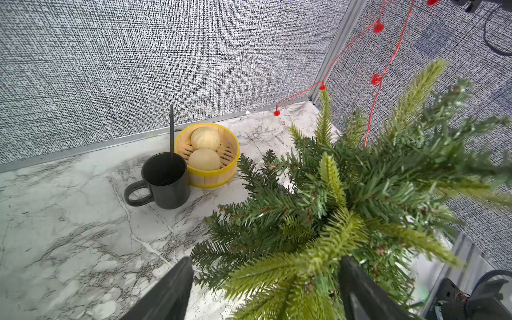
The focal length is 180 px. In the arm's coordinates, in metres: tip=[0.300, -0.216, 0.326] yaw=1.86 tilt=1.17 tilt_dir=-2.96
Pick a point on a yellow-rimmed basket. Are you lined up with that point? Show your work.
Yellow-rimmed basket: at (203, 179)
Spot straight below the gripper: (241, 283)
Gap right in the picture: about -0.070 m
Gap up in the picture: about 0.219 m
Picture right, in the arm's axes = (cos(yaw), sin(yaw)) = (cos(1.86), sin(1.86)) = (-0.285, 0.958)
Picture up, in the arm's axes = (-sin(yaw), cos(yaw)) = (-0.958, -0.285)
Move = gap right * picture right + gap up * picture up = -0.070 * (-0.285, 0.958) + 0.219 * (-0.958, -0.285) = (-0.190, -0.129) m
Target = tip + move = (0.300, -0.216) + (-0.190, -0.129) = (0.110, -0.345) m
Length of the move = sqrt((-0.190)^2 + (-0.129)^2) = 0.230 m
Lined up (within 0.02 m)? 0.230 >= 0.02, so no
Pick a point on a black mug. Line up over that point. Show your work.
Black mug: at (164, 176)
Spot straight below the gripper: (241, 283)
Gap right in the picture: about -0.153 m
Gap up in the picture: about 0.209 m
Picture right, in the arm's axes = (cos(yaw), sin(yaw)) = (cos(1.86), sin(1.86)) = (-0.285, 0.958)
Picture up, in the arm's axes = (-sin(yaw), cos(yaw)) = (-0.958, -0.285)
Move = gap right * picture right + gap up * picture up = -0.153 * (-0.285, 0.958) + 0.209 * (-0.958, -0.285) = (-0.157, -0.206) m
Target = tip + move = (0.300, -0.216) + (-0.157, -0.206) = (0.143, -0.422) m
Length of the move = sqrt((-0.157)^2 + (-0.206)^2) = 0.259 m
Lined up to begin with (within 0.02 m)? 0.259 >= 0.02, so no
